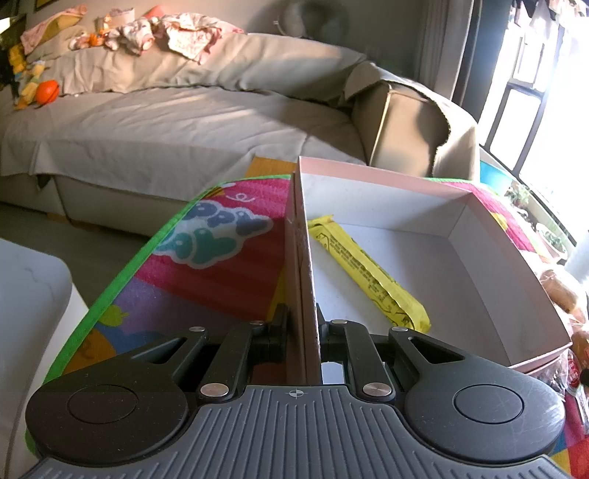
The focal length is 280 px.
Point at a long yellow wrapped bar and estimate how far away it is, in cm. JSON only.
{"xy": [368, 273], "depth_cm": 19.4}
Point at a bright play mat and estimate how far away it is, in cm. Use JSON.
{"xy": [206, 251], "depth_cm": 20.9}
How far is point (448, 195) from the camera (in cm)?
23.8
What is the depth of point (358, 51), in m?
0.963
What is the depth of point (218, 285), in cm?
18.7
